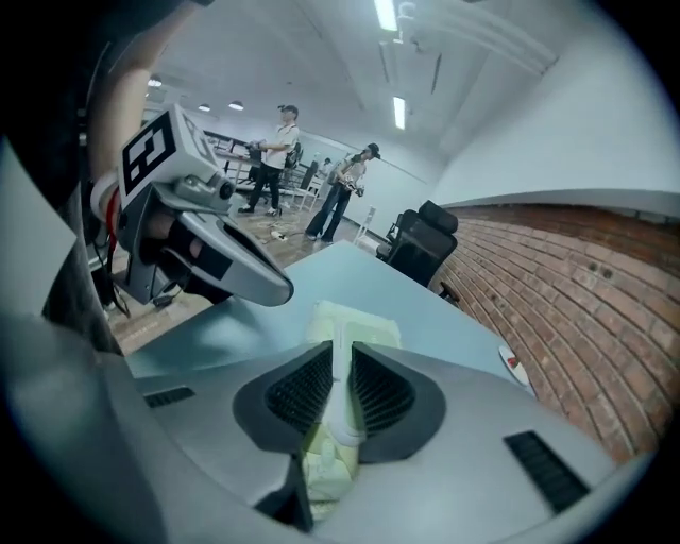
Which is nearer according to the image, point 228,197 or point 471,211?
point 228,197

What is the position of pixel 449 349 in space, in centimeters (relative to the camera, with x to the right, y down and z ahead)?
(22.5, 17.1, 28.0)

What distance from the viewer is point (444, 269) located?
143.4 centimetres

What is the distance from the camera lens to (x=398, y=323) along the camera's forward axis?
11.25 inches

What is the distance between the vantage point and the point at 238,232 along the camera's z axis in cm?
14.4

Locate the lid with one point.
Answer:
(343, 409)

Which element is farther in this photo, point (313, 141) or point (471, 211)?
point (313, 141)

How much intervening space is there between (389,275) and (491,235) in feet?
3.566

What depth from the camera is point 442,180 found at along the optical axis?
9.879ft

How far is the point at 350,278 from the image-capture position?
0.345 metres

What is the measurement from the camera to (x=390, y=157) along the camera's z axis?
3821mm

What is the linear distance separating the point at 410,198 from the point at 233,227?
15.429 feet

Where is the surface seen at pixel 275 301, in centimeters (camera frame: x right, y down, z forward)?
(-5.6, 2.8, 12.7)

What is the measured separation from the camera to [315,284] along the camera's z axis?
0.273 metres

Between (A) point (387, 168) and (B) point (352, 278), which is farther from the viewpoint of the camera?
(A) point (387, 168)

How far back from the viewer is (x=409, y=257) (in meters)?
1.277

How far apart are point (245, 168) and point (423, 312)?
3.929 meters

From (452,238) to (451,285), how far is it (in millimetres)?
387
